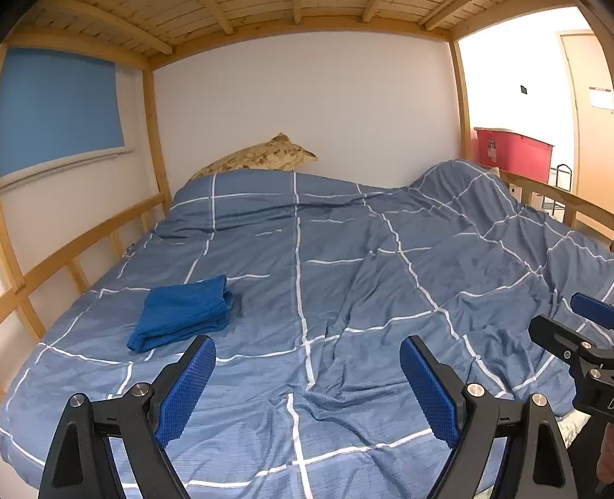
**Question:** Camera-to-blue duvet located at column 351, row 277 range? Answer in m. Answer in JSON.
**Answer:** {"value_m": 0.607}

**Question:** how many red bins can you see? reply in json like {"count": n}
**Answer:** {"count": 1}

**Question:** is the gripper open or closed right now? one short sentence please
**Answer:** the gripper is open.

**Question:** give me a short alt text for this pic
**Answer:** robot gripper over a bed with blue bedding

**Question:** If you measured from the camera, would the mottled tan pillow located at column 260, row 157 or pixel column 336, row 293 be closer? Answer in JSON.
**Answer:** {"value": "pixel column 336, row 293"}

